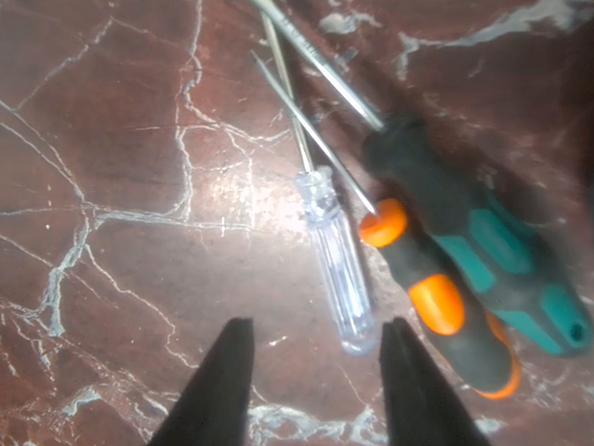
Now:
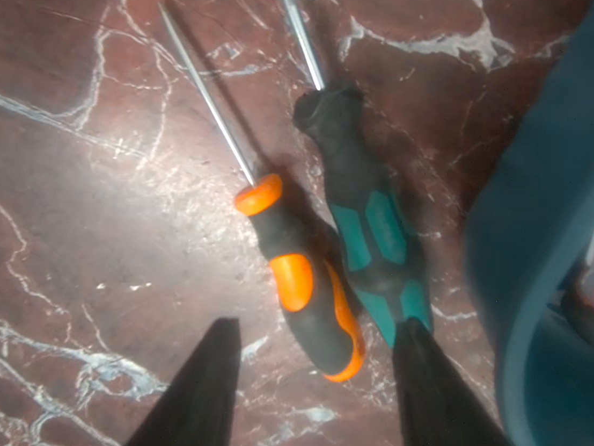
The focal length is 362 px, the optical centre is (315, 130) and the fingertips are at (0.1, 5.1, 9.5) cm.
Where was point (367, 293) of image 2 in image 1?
[503, 310]
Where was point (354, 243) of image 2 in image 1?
[471, 266]
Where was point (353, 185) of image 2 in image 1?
[447, 211]
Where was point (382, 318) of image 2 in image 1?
[529, 329]
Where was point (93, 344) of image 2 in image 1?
[253, 399]
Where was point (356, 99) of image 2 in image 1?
[421, 126]
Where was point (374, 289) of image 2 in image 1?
[509, 306]
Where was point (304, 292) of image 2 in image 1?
[452, 313]
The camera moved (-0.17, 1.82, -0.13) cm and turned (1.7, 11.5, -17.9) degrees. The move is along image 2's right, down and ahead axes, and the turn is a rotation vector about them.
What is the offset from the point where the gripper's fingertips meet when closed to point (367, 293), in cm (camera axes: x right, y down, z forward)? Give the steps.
Match in image 1: (503, 310)
Lens distortion: small
With the camera's turn undone = (503, 310) rotated by (-1.7, -11.5, 17.9) degrees = (361, 348)
Parallax in y = 348 − 293 = 55 px
Pixels from centre = 348 − 130 = 218 px
Depth = (focal length × move down − pixels from centre × move ahead) ÷ parallax = (362 × 1.82 − 218 × (-0.13)) ÷ 55 = (658.84 − (-28.34)) ÷ 55 = 687.18 ÷ 55 = 12.5 cm
Right of the camera ≈ 1.8 cm
Down from the camera ≈ 5.2 cm
From the fingertips = (right, down, depth) − fingertips = (1.8, 5.2, 12.5) − (0.1, 5.1, 9.5) = (1.7, 0.1, 3.0) cm
Between the fingers? no
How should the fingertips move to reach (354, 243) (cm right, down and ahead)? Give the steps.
Match in image 1: (471, 266)
Lens distortion: small
With the camera's turn undone = (471, 266) rotated by (-1.7, -11.5, 17.9) degrees = (345, 300)
Parallax in y = 300 − 243 = 57 px
Pixels from centre = 300 − 130 = 170 px
Depth = (focal length × move down − pixels from centre × move ahead) ÷ parallax = (362 × 1.82 − 170 × (-0.13)) ÷ 57 = (658.84 − (-22.1)) ÷ 57 = 680.94 ÷ 57 = 11.9 cm
Right of the camera ≈ 1.3 cm
Down from the camera ≈ 3.5 cm
From the fingertips = (right, down, depth) − fingertips = (1.3, 3.5, 11.9) − (0.1, 5.1, 9.5) = (1.2, -1.6, 2.4) cm
Between the fingers? no
